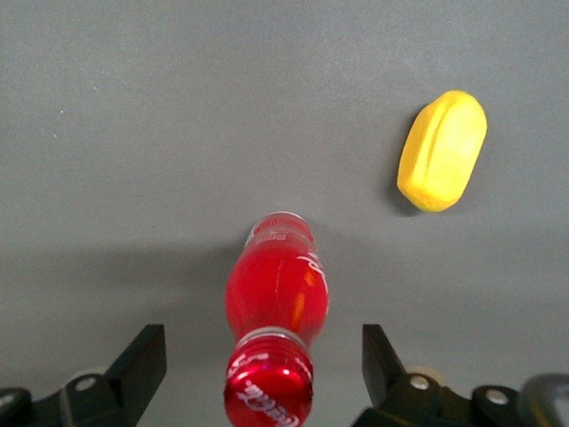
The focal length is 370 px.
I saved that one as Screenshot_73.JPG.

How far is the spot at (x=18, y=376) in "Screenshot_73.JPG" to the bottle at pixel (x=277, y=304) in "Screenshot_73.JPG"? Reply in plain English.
Straight-line distance, the spot at (x=18, y=376) in "Screenshot_73.JPG" to the bottle at pixel (x=277, y=304) in "Screenshot_73.JPG": 29.3 cm.
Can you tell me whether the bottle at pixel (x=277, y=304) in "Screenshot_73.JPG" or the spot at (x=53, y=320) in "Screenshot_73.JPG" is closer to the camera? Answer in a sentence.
In the depth comparison of the bottle at pixel (x=277, y=304) in "Screenshot_73.JPG" and the spot at (x=53, y=320) in "Screenshot_73.JPG", the closer one is the bottle at pixel (x=277, y=304) in "Screenshot_73.JPG".
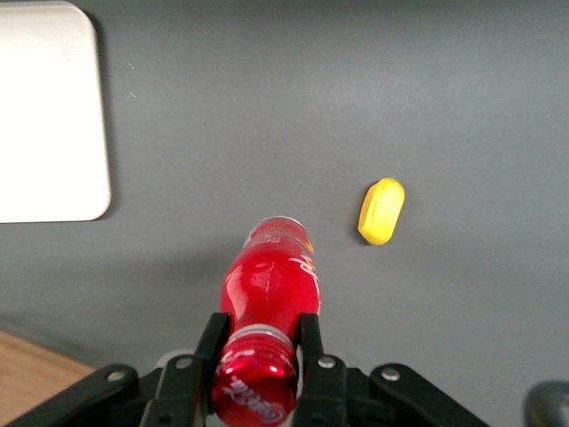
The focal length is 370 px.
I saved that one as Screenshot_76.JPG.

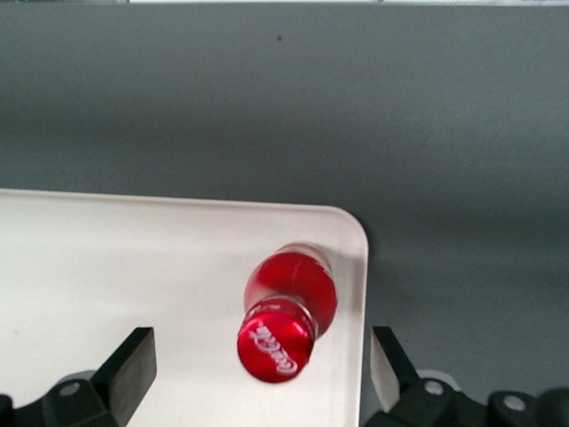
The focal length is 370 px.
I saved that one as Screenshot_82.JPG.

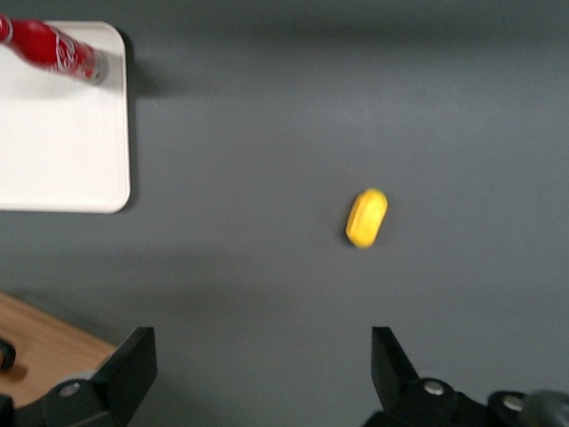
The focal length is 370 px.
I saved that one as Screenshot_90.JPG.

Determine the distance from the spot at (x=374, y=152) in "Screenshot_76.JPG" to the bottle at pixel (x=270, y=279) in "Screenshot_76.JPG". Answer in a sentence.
As the crow flies, the spot at (x=374, y=152) in "Screenshot_76.JPG" to the bottle at pixel (x=270, y=279) in "Screenshot_76.JPG" is 35.5 cm.
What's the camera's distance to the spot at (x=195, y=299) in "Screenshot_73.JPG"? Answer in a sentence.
The camera's distance to the spot at (x=195, y=299) in "Screenshot_73.JPG" comes out to 30.0 cm.
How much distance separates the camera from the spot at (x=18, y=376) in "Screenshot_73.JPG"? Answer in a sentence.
The spot at (x=18, y=376) in "Screenshot_73.JPG" sits 30.9 cm from the camera.
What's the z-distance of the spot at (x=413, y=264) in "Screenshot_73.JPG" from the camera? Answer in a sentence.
The camera is separated from the spot at (x=413, y=264) in "Screenshot_73.JPG" by 29.8 cm.
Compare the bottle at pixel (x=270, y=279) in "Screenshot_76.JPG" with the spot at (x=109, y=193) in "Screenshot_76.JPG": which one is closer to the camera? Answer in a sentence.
The bottle at pixel (x=270, y=279) in "Screenshot_76.JPG" and the spot at (x=109, y=193) in "Screenshot_76.JPG" differ in depth, and the closer of them is the bottle at pixel (x=270, y=279) in "Screenshot_76.JPG".
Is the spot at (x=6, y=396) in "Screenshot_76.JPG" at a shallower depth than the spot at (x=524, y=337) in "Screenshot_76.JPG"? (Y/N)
Y
